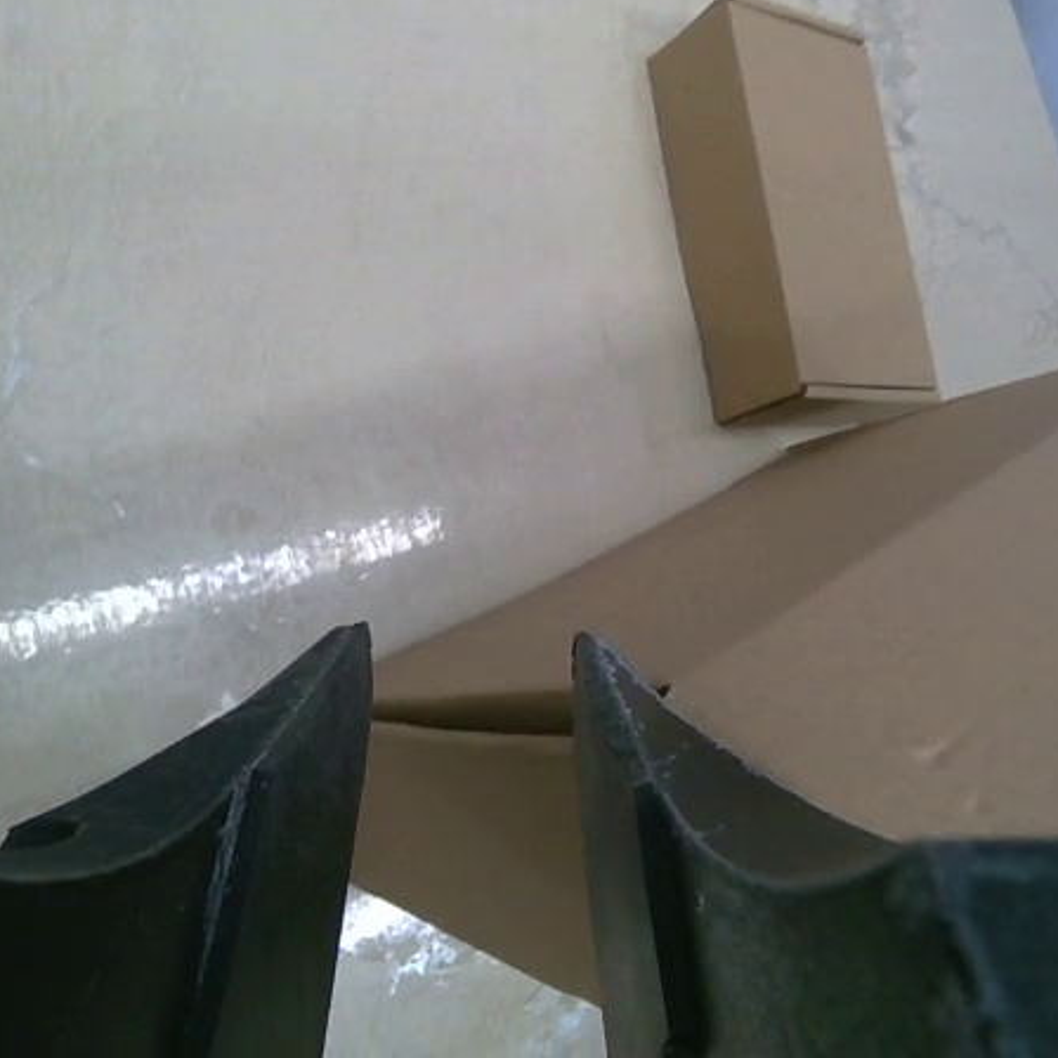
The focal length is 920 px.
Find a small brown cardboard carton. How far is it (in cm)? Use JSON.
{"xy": [787, 209], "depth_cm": 38.4}
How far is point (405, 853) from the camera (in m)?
0.24
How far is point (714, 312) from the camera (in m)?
0.40
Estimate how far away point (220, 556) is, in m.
0.29
